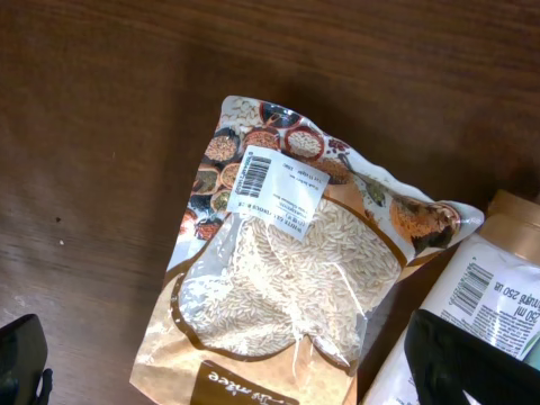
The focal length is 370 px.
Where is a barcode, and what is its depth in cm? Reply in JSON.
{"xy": [473, 285], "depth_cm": 18.5}
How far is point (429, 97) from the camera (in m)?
0.195
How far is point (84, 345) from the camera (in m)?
0.273
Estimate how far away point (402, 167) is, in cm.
20.7
